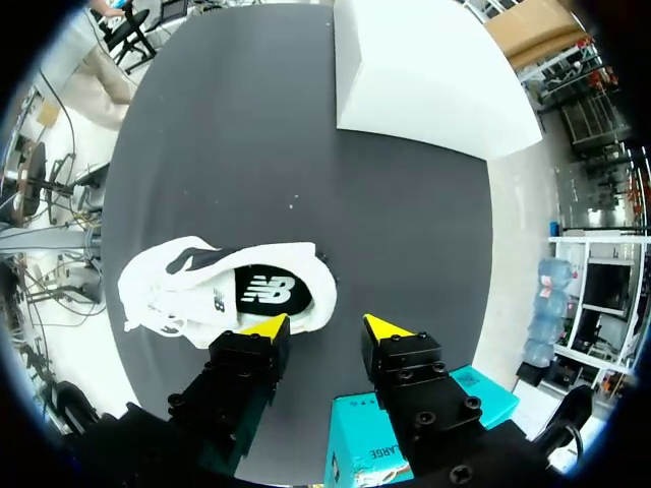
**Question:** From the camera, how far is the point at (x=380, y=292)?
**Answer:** 28.1 cm

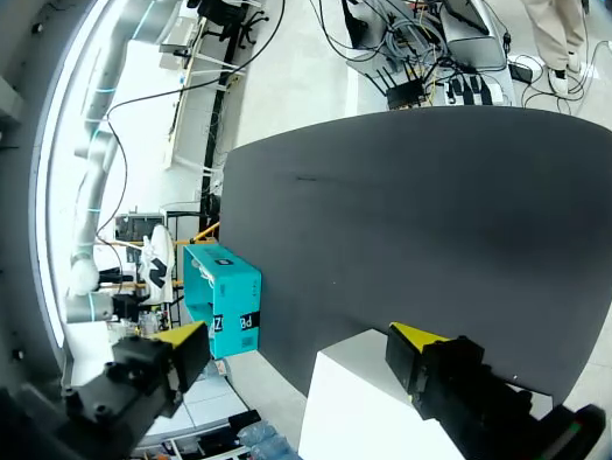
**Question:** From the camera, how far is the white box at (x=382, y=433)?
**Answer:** 23.0 cm

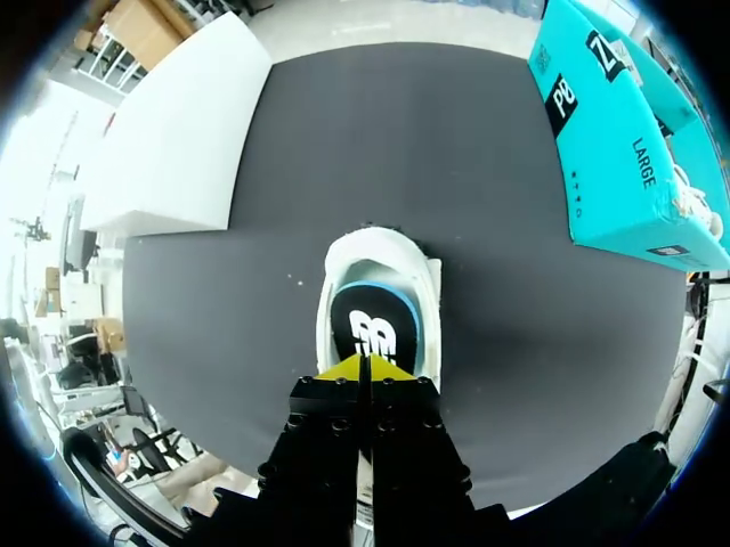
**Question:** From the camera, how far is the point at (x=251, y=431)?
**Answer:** 25.3 cm

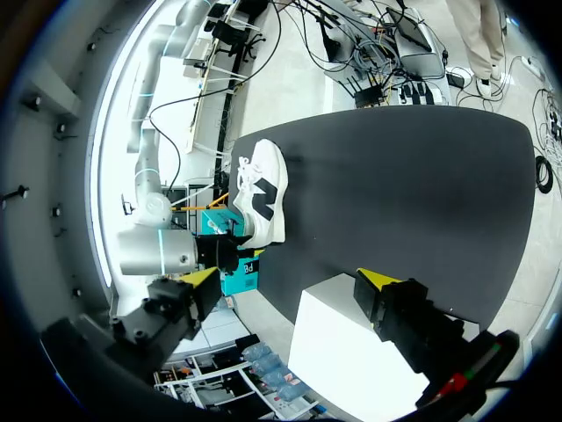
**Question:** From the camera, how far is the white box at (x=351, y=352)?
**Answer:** 23.5 cm

